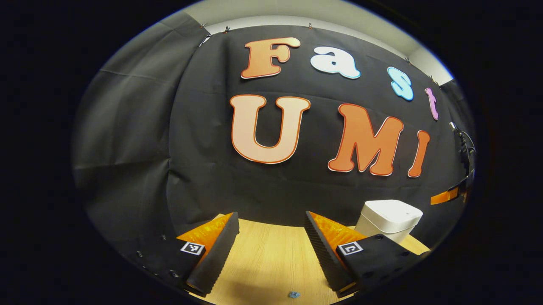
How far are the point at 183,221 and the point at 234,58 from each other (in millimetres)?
1021

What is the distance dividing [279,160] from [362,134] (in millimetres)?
374

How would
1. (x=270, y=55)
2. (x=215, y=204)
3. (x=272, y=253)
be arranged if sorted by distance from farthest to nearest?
1. (x=215, y=204)
2. (x=270, y=55)
3. (x=272, y=253)

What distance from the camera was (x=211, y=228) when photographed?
10.0 cm

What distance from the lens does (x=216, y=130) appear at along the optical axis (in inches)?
24.02

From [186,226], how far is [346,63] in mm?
1241

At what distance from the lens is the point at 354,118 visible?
18.20 inches

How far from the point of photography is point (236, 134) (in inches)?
22.93

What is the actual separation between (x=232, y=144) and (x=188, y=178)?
0.28m

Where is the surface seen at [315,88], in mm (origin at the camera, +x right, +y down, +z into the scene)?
(184, -315, 484)

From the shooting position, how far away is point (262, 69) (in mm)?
521

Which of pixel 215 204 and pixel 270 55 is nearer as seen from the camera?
pixel 270 55

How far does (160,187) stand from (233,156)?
15.02 inches

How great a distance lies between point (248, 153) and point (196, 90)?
440 millimetres

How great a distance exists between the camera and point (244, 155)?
58.7 cm

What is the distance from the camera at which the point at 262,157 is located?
1.879ft

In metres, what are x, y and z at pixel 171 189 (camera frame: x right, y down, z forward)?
(-0.459, 0.179, 0.481)

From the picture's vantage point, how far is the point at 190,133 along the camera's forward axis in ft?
1.75

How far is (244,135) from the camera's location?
1.886 ft

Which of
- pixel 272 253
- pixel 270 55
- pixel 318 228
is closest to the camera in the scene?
pixel 318 228

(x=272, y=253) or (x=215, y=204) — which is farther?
(x=215, y=204)

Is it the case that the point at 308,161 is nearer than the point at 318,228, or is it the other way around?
the point at 318,228

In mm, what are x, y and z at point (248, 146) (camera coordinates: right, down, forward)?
(-101, -41, 578)
